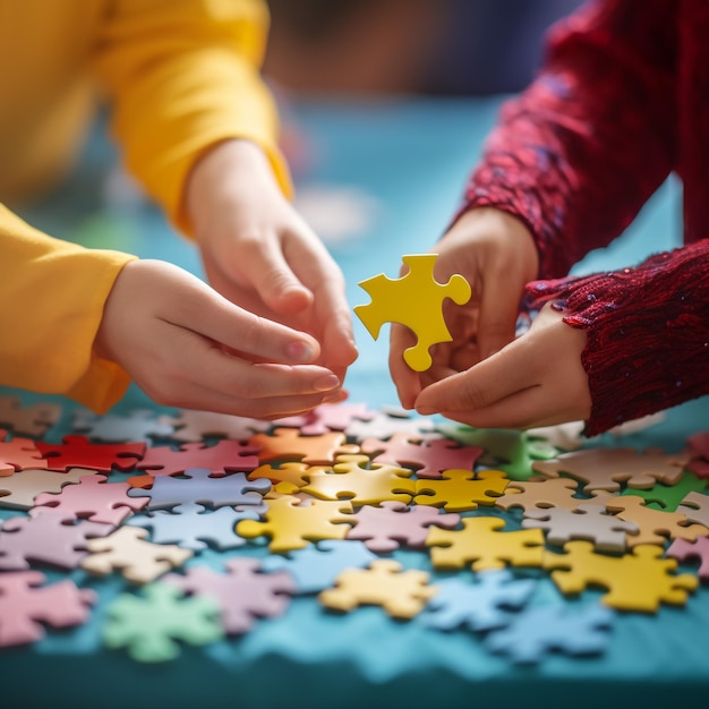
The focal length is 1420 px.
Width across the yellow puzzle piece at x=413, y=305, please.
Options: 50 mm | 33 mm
50 mm

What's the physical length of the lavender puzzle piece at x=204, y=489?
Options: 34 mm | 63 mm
63 mm

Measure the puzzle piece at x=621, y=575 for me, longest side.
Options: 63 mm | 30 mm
63 mm

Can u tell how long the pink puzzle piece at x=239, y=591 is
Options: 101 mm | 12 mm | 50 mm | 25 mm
50 mm

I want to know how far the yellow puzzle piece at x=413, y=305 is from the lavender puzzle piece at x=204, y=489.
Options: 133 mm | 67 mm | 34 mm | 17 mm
133 mm

